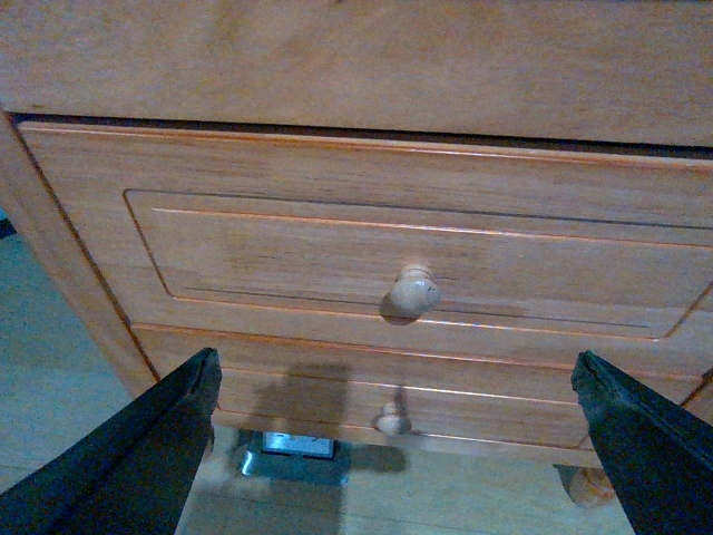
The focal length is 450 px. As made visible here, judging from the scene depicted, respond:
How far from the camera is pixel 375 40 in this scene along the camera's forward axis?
0.513 feet

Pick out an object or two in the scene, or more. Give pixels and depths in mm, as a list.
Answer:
- drawer [280,239]: 221 mm

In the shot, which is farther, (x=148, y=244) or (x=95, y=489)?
(x=148, y=244)

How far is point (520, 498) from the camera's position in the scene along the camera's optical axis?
0.47m

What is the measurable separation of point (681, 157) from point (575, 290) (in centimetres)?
7.4

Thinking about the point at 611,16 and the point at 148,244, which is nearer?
the point at 611,16

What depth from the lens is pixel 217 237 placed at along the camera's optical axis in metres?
0.23

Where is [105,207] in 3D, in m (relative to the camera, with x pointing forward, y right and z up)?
(0.224, -0.127, 0.034)

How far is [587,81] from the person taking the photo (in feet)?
0.52

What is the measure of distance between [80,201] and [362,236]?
0.474 feet

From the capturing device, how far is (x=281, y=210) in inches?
8.27

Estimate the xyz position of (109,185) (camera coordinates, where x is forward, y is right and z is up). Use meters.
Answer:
(0.214, -0.119, 0.043)

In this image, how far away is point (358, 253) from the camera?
22.1 cm

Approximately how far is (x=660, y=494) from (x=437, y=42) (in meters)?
0.14

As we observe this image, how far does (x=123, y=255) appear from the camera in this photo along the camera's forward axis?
0.810 feet

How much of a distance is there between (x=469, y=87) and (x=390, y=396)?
21.7 cm

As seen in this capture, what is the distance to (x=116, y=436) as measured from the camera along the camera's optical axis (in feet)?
0.23

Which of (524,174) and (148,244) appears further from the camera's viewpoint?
(148,244)
